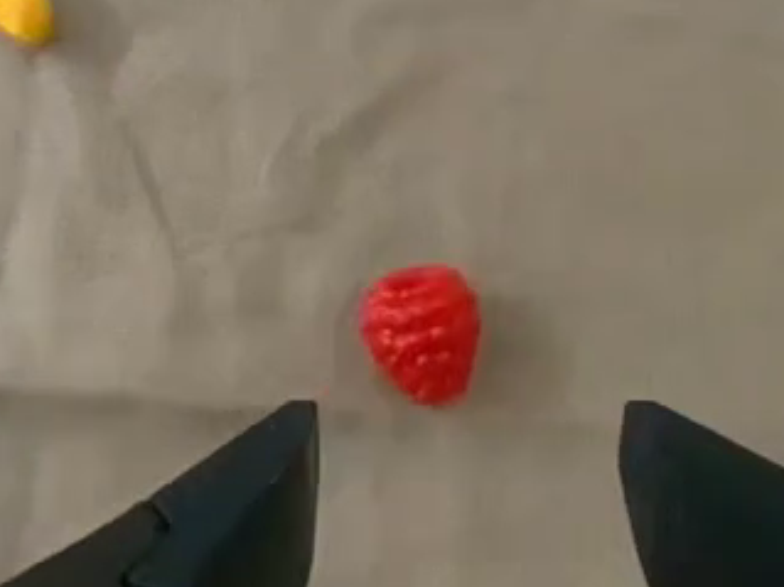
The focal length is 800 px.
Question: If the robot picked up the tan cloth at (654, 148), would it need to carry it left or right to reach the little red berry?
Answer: Left.

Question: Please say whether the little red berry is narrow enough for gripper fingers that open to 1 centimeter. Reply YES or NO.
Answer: NO.

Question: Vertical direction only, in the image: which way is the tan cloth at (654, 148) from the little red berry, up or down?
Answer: Up.

